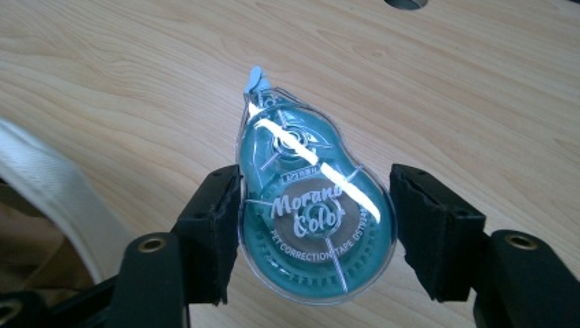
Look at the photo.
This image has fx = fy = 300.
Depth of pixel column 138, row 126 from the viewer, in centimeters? 23.4 cm
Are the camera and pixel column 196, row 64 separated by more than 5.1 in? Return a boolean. true
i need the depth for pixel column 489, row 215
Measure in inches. 8.0 in
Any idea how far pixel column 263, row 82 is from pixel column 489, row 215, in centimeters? 19.2 cm
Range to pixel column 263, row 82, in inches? 3.8 in
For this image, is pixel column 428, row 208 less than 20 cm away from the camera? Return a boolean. true
